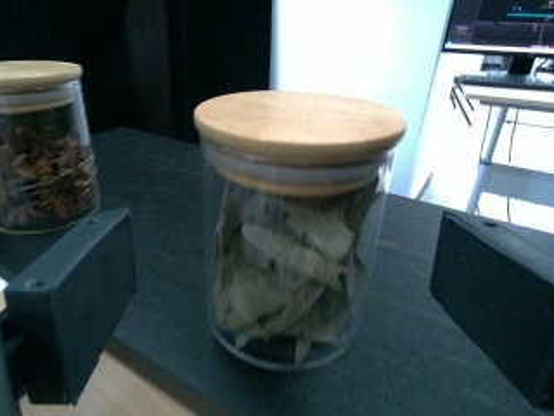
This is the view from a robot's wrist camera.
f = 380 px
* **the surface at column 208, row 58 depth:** 148.1 centimetres
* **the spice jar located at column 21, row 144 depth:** 18.6 centimetres
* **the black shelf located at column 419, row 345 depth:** 15.1 centimetres
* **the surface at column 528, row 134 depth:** 182.5 centimetres
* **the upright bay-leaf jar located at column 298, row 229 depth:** 11.4 centimetres
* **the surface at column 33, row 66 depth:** 20.2 centimetres
